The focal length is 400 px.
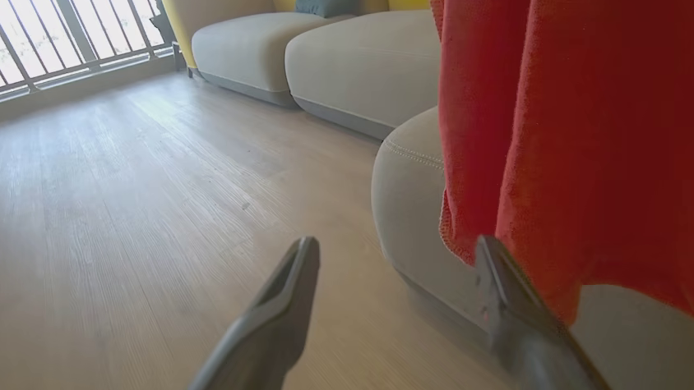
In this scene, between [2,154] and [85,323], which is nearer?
[85,323]

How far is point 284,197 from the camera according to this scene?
1248mm

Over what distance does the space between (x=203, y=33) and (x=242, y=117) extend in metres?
0.74

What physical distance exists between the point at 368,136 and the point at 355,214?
52.7 centimetres

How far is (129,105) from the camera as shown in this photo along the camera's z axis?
265.9cm

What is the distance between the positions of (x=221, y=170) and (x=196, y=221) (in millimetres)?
321

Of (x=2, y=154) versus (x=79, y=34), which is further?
(x=79, y=34)

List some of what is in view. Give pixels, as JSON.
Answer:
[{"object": "hanging garment", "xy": [666, 122]}]

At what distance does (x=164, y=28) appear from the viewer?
3157 millimetres

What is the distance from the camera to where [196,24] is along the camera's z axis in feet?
8.65

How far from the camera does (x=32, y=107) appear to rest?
10.106 feet

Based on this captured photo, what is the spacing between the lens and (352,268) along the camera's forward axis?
898 mm

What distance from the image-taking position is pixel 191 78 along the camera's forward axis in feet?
10.04

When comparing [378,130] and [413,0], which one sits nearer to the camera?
[378,130]

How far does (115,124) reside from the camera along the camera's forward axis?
2342mm

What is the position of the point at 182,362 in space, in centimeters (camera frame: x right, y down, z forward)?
(-29.7, 30.6, 77.6)

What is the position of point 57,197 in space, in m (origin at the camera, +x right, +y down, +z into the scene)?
(-1.041, 0.010, 1.606)

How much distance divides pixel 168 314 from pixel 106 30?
3.13m
